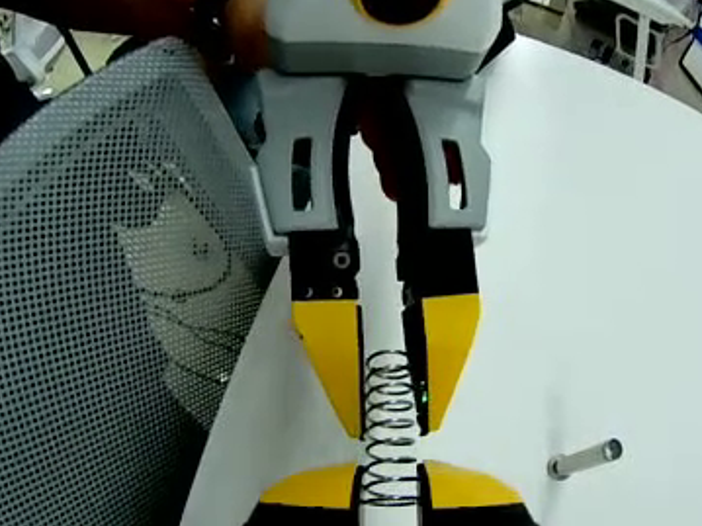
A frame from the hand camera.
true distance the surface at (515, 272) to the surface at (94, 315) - 0.276 m.
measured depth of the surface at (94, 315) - 0.190 m.
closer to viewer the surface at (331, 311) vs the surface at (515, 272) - The surface at (331, 311).
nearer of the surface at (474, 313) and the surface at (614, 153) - The surface at (474, 313).
